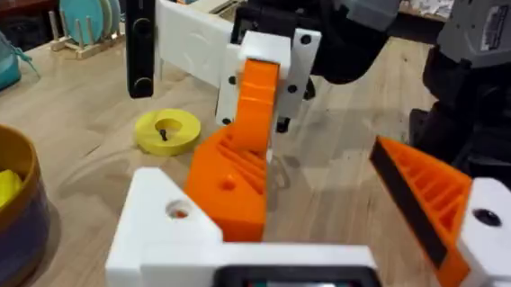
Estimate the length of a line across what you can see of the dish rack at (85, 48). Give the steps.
Actual size ≈ 8.2 cm
Edge pixels: (78, 59), (89, 17)
Size in pixels = √((89 - 78)² + (59 - 17)²) = 43 px
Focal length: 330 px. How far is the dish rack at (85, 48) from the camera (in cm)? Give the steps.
Depth = focal length × actual size / size in pixels = 330 × 8.2 / 43 = 62.9 cm
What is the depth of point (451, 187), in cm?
16.0
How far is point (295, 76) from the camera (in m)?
0.248
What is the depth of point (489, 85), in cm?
33.2
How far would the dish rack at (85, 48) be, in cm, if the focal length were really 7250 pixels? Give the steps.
Depth = focal length × actual size / size in pixels = 7250 × 8.2 / 43 = 1382.6 cm
